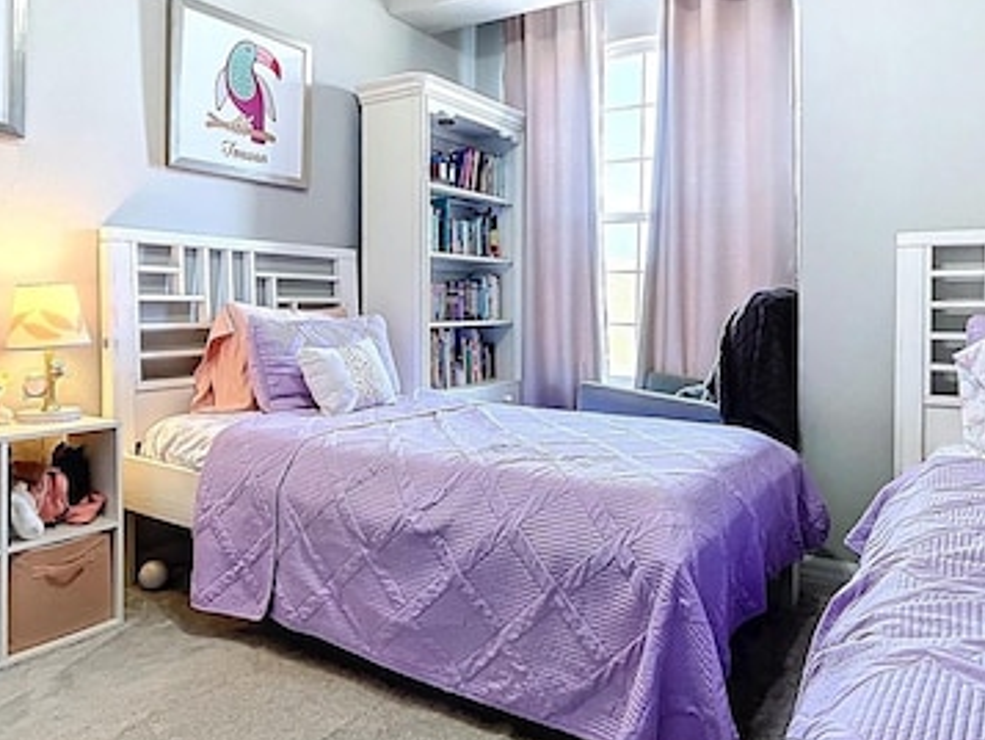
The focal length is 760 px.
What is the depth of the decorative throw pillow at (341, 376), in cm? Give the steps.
Edge pixels: (304, 382), (387, 367)
True size: about 29.6 cm
Size in the image = sqrt((387 - 304)^2 + (382 - 367)^2) = 84 px
Distance from the camera = focal length * true size / size in the image = 760 * 29.6 / 84 = 267.8 cm
